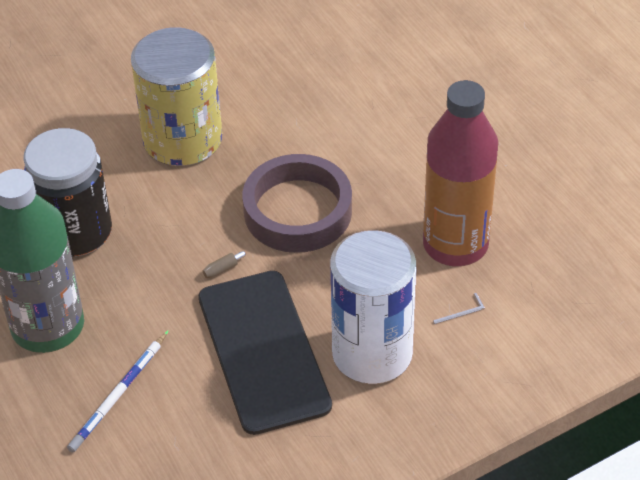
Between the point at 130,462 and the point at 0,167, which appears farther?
the point at 0,167

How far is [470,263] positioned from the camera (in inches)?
54.27

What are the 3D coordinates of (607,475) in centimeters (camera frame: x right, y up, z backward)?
(12.3, -10.1, -68.2)

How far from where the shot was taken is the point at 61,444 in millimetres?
1266

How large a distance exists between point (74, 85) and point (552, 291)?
50.8cm

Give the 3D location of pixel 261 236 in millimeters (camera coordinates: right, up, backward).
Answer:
(-51, 3, -1393)

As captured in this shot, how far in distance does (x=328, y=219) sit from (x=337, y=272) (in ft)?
0.560

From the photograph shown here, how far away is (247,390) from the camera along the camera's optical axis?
1287 mm

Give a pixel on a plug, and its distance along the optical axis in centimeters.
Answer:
(222, 264), 137.0 centimeters

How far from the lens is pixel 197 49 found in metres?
1.403

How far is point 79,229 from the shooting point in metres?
1.362

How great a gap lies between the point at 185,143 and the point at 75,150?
0.132 m

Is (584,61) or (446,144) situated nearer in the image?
(446,144)

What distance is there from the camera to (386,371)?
4.211 feet

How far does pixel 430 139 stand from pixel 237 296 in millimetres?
212

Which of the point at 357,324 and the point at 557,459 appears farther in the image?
the point at 557,459

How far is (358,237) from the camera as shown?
1241 mm

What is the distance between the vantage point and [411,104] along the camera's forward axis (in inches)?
59.45
